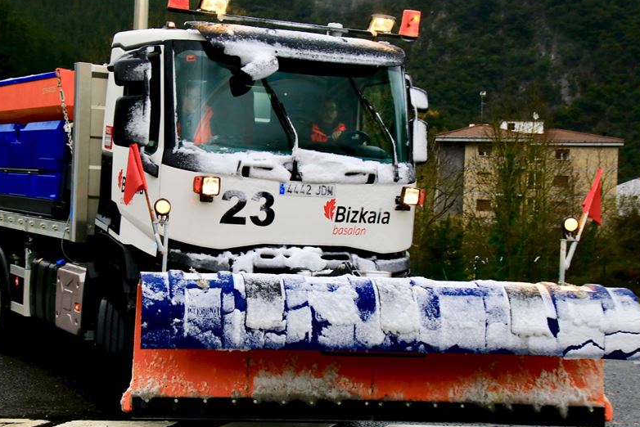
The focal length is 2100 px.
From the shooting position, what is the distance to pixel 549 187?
78.0 meters

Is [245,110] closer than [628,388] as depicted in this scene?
Yes

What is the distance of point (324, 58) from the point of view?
602 inches

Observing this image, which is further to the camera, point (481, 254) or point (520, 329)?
point (481, 254)

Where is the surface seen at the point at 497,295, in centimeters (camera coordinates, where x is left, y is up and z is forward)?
(-98, -45, 1158)

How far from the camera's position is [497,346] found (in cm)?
1134

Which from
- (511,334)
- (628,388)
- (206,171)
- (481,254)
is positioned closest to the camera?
(511,334)

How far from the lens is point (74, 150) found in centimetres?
1724

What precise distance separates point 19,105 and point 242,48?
230 inches

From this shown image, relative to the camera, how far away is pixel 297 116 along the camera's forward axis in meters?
15.0

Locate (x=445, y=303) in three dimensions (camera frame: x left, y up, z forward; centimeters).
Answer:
(-68, -49, 1144)

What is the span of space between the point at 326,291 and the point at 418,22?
691 cm

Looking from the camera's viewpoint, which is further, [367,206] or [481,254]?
[481,254]

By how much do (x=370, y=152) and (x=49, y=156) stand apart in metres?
4.29

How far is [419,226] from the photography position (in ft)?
226

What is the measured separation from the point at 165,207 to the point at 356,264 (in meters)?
2.75

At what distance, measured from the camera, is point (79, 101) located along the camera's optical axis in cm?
1725

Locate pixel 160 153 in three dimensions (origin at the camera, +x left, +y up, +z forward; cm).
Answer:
(109, 41, 1432)

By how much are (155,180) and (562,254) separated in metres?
3.31

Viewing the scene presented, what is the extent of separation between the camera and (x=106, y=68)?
55.8ft

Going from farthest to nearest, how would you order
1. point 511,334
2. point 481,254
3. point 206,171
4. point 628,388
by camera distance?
1. point 481,254
2. point 628,388
3. point 206,171
4. point 511,334

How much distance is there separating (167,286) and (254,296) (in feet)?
1.54

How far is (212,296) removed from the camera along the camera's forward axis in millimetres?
11064
